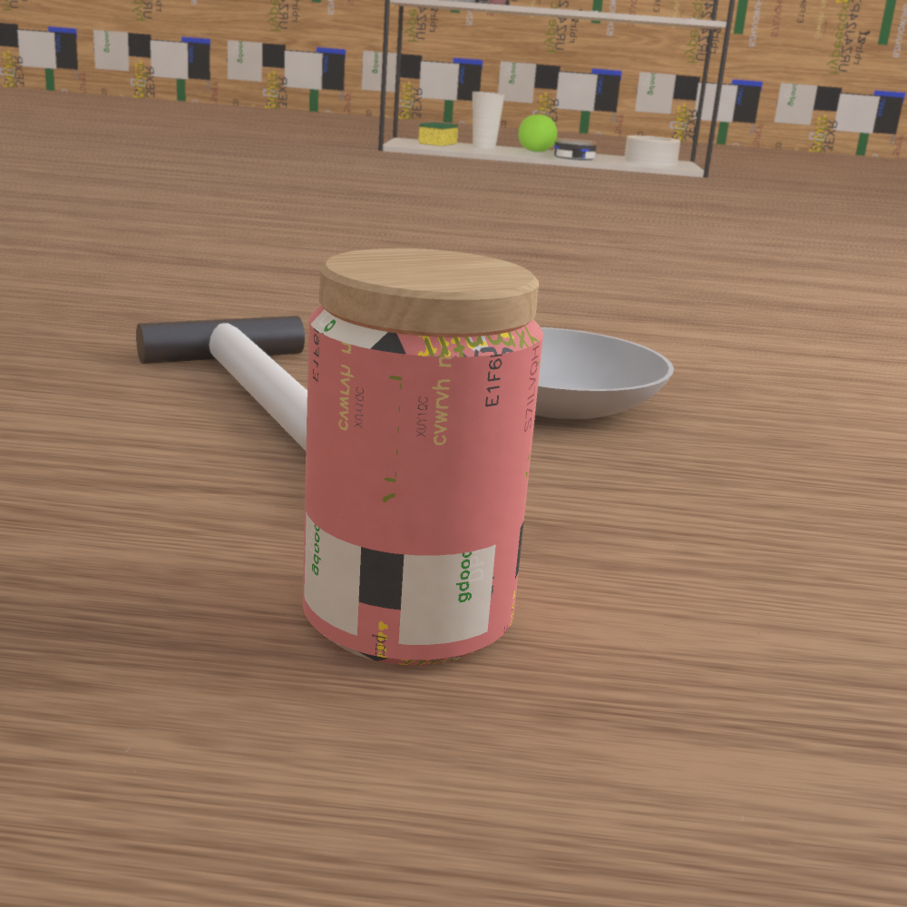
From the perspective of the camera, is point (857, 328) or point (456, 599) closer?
point (456, 599)

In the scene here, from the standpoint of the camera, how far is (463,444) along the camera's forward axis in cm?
35.8

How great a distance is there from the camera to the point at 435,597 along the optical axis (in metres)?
0.376

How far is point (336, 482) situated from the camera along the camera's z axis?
1.216ft

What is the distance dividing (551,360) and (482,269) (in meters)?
0.367

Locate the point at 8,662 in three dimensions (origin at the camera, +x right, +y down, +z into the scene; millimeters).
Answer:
(-157, 74, 375)

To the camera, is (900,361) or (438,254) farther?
(900,361)

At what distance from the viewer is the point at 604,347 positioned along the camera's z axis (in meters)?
0.738

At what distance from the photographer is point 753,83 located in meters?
2.922

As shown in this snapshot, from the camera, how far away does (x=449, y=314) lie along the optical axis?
0.343m

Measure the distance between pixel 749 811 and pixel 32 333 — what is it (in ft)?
2.012

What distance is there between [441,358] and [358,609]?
9.8 cm

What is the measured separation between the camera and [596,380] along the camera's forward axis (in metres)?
0.725

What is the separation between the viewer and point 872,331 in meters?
0.954

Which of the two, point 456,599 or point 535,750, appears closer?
point 535,750

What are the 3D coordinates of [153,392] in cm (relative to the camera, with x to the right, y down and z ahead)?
(-18.5, -3.8, 65.8)

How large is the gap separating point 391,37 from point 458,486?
284.6 cm
